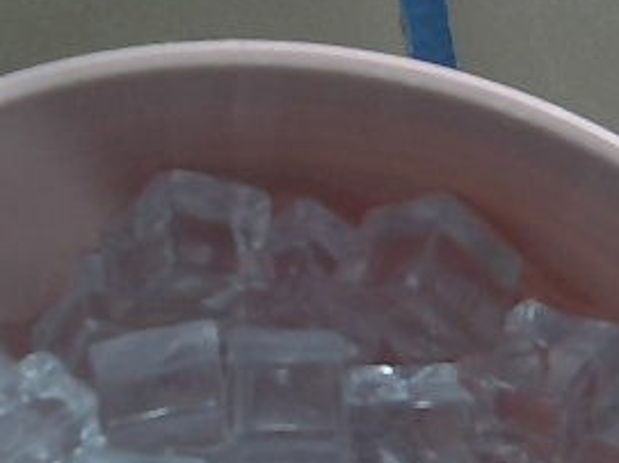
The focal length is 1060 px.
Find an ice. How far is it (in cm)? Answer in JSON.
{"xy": [156, 375], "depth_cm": 18.5}
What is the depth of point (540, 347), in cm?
18.8
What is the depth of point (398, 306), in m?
0.187
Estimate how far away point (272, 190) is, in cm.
18.7
